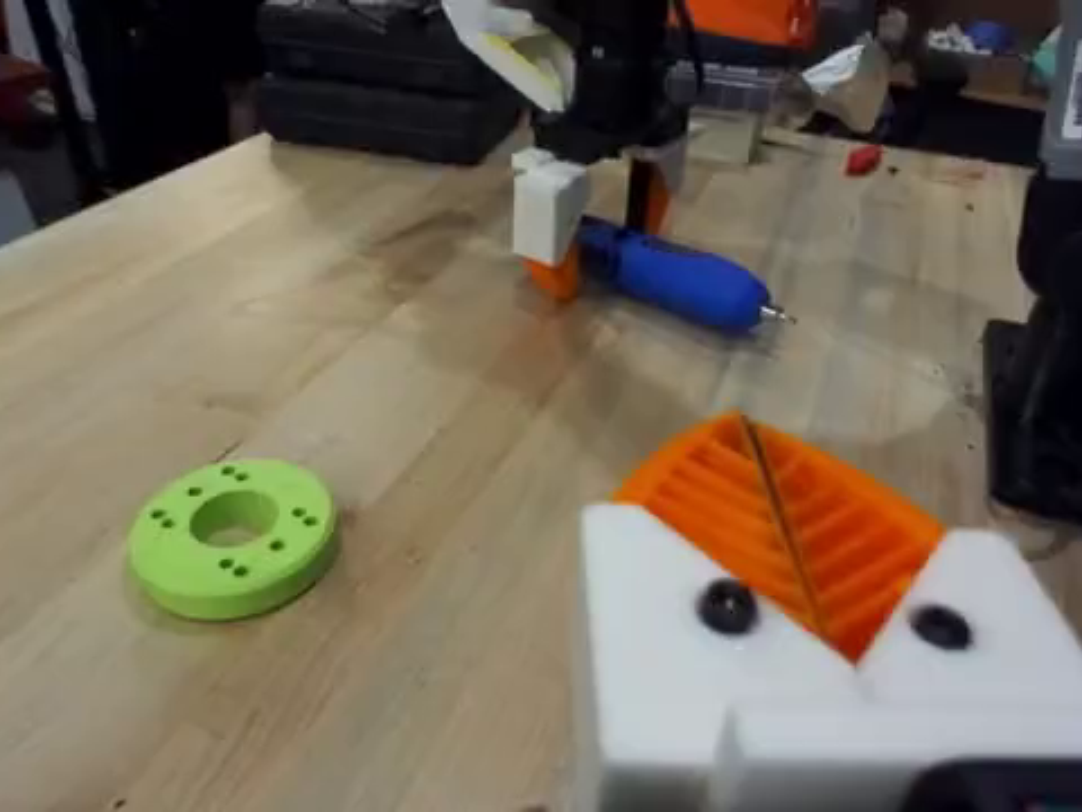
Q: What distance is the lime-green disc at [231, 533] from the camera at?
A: approximately 38.8 cm
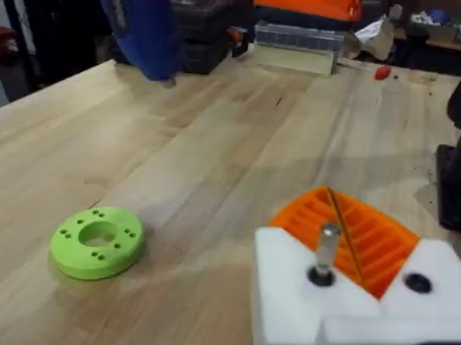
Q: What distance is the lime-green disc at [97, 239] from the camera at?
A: approximately 38.7 cm
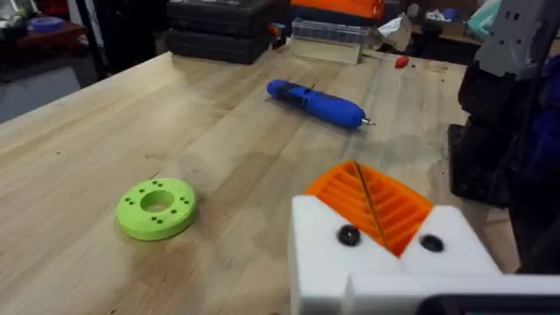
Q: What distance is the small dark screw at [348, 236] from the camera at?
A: approximately 13.4 cm
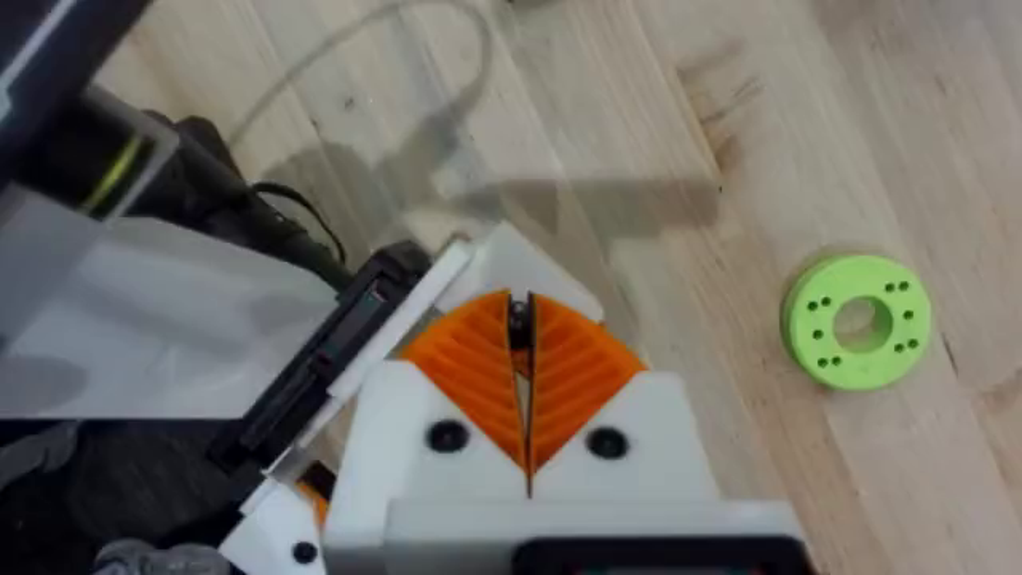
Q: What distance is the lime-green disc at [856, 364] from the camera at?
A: approximately 37.5 cm
